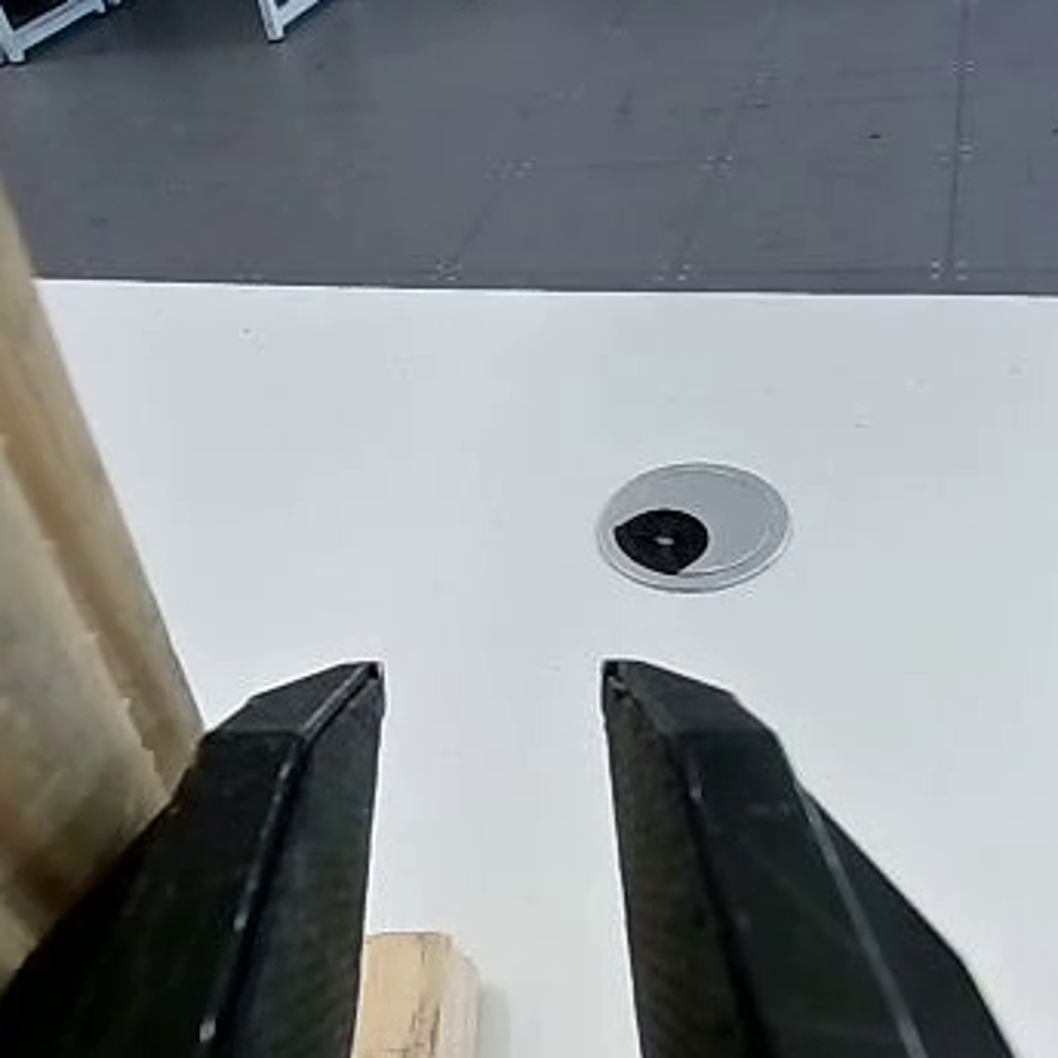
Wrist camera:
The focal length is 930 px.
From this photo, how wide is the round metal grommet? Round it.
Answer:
around 6 centimetres
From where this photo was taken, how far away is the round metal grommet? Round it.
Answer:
around 29 centimetres
